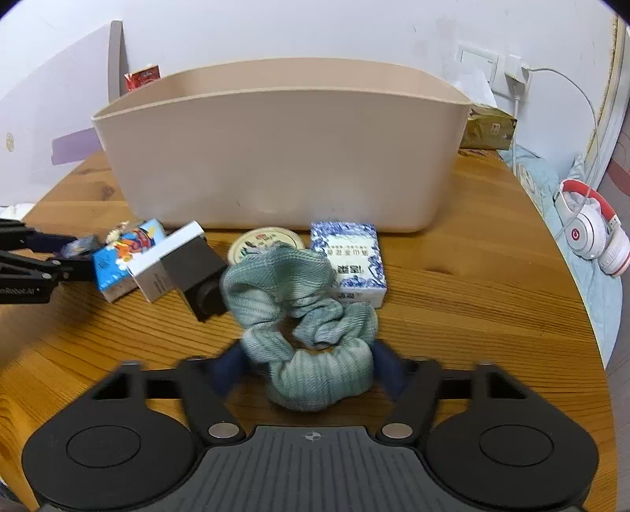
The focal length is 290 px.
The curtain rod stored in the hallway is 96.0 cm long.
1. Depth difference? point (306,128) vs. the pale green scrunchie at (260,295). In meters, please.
~0.027 metres
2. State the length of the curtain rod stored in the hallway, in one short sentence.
The curtain rod is 96.0 cm long.
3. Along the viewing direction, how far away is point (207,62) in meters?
~0.500 metres
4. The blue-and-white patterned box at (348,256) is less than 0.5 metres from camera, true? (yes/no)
yes
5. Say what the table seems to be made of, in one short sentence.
The table seems to be made of wood.
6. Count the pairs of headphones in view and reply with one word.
One
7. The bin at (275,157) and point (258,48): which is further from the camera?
point (258,48)
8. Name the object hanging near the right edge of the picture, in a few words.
White and red headphones
